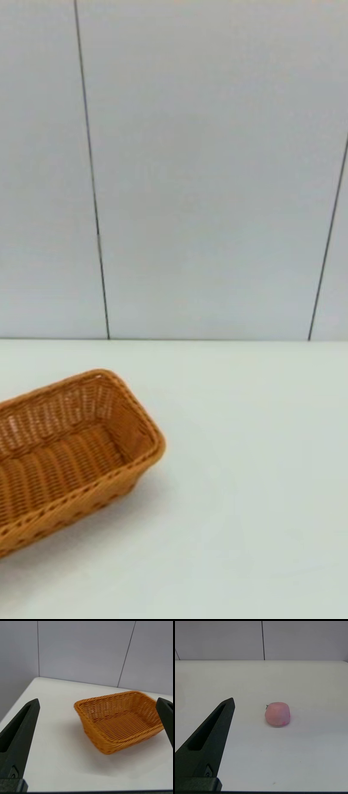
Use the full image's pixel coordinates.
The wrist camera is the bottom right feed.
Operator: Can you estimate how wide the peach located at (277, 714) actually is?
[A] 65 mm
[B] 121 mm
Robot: A
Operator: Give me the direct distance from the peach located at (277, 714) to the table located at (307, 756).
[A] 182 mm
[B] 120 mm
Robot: B
